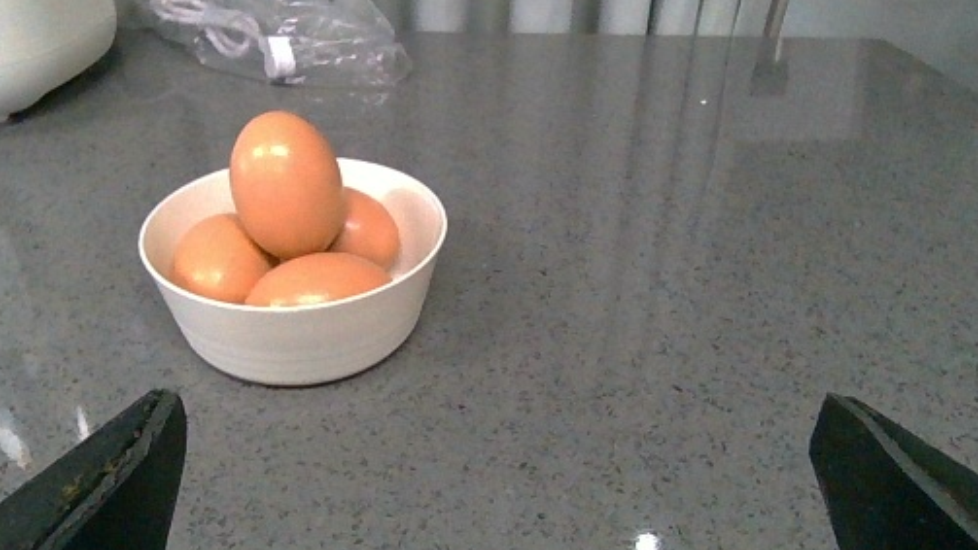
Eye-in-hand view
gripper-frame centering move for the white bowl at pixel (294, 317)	5.2cm to the left and 8.3cm down
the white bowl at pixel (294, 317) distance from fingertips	16.8cm
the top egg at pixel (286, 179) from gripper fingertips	20.1cm
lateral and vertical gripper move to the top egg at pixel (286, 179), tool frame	5.9cm to the left and 5.4cm down
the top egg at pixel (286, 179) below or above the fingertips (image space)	above
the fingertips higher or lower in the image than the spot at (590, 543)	higher
